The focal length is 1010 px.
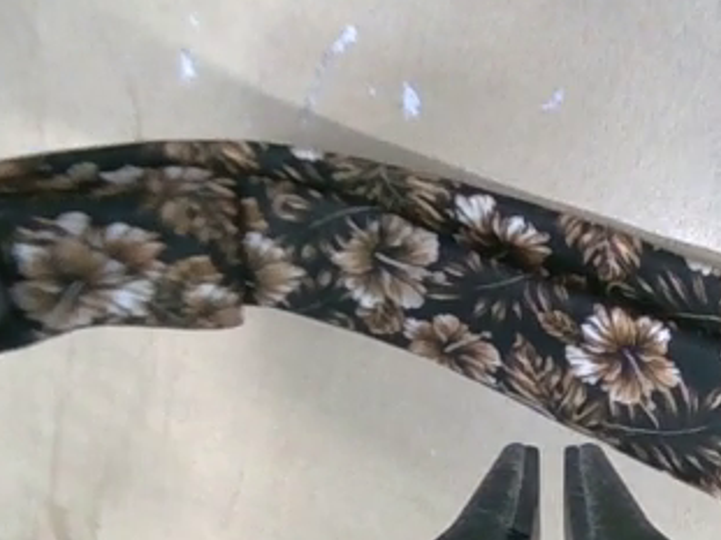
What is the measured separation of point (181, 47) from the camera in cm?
27.8

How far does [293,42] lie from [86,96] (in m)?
0.081

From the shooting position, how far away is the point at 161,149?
0.255 meters

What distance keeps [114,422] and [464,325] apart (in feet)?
0.539

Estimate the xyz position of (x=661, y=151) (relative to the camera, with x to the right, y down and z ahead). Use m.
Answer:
(0.061, -0.024, 0.199)

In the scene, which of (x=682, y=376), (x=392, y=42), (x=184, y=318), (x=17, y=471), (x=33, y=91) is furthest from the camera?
(x=17, y=471)

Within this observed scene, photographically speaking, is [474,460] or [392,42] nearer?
[392,42]

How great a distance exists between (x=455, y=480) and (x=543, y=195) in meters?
0.085

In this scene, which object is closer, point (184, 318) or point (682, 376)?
point (682, 376)

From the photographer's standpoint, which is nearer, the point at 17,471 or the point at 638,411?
the point at 638,411

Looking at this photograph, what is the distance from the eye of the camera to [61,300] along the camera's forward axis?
9.53 inches

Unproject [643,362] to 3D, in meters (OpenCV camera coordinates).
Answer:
(0.060, 0.019, 0.207)

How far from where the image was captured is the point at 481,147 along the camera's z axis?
0.746ft

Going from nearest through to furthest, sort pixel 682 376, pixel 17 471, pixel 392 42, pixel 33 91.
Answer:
1. pixel 682 376
2. pixel 392 42
3. pixel 33 91
4. pixel 17 471

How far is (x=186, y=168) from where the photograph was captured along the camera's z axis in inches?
9.96

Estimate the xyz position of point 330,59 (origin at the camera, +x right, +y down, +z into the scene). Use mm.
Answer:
(-6, -49, 248)

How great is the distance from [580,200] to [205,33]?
0.111 meters

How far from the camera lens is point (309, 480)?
300 mm

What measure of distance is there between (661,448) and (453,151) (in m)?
0.081

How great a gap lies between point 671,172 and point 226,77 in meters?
0.122

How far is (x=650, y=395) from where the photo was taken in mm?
207

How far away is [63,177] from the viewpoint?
241mm

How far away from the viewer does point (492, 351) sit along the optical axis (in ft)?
0.757
